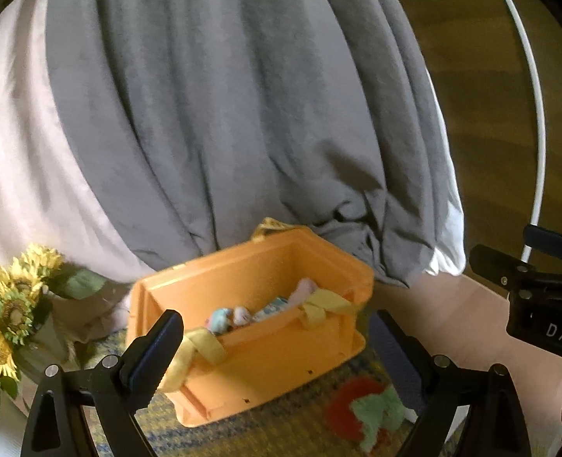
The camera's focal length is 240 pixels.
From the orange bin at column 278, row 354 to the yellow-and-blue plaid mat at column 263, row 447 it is 12.5 centimeters.
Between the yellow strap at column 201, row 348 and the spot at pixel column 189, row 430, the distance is 16.5 centimeters.
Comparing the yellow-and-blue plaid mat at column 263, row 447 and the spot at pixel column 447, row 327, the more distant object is the spot at pixel column 447, row 327.
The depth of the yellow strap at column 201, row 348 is 18.2 centimeters.
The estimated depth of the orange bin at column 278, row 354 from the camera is 24.3 centimeters.
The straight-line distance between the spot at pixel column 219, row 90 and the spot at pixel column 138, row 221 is 24.8 centimeters.
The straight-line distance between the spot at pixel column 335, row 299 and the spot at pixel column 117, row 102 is 39.1 centimeters.
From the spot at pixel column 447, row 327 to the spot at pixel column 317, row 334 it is 25.2 centimeters.
